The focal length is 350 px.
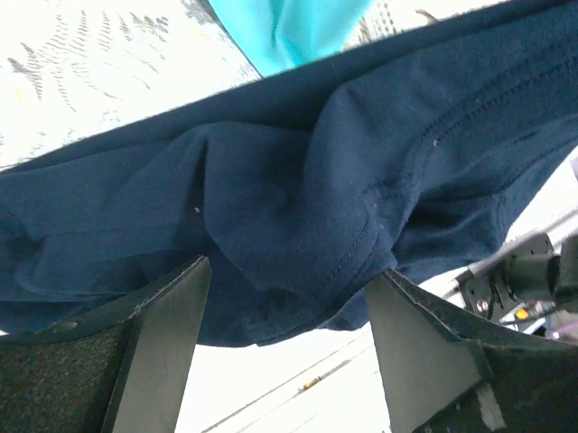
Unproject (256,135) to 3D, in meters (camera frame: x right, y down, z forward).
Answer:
(-0.016, -0.039, 0.159)

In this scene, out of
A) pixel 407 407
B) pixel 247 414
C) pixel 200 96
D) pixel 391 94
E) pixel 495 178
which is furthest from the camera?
pixel 200 96

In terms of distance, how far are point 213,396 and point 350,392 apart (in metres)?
0.15

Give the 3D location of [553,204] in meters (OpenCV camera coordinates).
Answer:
(0.431, -0.028, 0.571)

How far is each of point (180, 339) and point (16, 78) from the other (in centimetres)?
33.5

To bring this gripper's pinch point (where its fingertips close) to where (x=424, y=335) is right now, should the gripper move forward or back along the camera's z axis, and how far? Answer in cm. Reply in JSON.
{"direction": "back", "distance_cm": 6.6}

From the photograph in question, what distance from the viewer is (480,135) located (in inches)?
5.37

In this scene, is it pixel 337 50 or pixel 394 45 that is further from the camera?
pixel 337 50

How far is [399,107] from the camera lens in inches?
5.32

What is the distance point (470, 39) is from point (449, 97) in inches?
0.81

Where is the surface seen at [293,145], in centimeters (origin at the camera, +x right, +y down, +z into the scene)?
(0.1, -3.4, 15.9)

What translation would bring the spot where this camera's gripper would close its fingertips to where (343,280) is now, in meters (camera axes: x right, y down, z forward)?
(0.024, 0.005, -0.013)

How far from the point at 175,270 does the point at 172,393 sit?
0.04 m

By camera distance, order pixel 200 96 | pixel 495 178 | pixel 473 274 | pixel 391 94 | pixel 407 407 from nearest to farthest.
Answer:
1. pixel 407 407
2. pixel 391 94
3. pixel 495 178
4. pixel 200 96
5. pixel 473 274

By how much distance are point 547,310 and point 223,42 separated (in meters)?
0.56

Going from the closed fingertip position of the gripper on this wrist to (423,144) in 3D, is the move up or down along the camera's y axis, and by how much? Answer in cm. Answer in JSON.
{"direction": "up", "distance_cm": 4.9}

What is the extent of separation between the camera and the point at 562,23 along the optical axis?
4.64 inches

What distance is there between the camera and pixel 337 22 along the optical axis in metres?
0.34

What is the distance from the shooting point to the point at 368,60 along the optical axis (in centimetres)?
14.0

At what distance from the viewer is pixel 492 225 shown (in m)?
0.18

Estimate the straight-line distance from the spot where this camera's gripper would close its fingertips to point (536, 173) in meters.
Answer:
0.13

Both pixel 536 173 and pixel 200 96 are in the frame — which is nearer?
pixel 536 173

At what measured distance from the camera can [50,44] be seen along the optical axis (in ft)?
1.07

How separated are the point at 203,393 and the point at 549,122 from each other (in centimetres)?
33.4

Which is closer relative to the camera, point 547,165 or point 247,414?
point 547,165

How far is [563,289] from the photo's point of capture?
1.296ft

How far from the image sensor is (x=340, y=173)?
0.439ft
